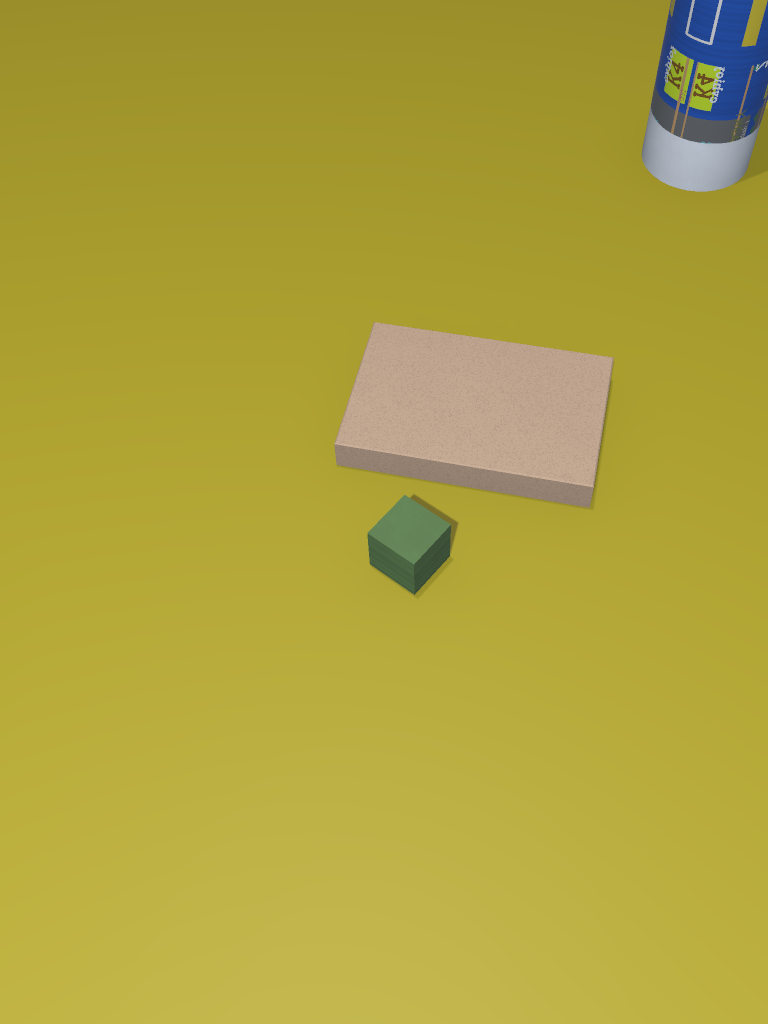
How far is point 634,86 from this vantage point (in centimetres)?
83.8

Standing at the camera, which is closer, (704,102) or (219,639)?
(219,639)

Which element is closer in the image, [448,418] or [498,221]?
[448,418]

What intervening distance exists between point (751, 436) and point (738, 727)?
18.8 cm

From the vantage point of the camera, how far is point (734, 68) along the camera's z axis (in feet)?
2.255

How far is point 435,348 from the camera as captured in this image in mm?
662

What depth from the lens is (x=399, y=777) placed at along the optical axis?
53.2cm

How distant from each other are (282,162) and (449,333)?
0.228 metres

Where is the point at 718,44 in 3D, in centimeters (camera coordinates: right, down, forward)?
(20.8, -29.1, 67.7)

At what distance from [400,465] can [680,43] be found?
0.333 meters

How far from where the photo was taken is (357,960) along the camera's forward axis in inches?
19.10

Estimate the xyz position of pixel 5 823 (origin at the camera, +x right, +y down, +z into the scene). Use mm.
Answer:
(-183, 151, 526)

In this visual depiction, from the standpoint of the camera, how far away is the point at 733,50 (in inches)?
26.66

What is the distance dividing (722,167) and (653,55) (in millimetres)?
165

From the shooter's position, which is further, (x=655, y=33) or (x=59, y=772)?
(x=655, y=33)

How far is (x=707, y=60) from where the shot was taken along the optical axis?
0.688 meters

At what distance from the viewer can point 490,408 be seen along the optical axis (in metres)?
0.634
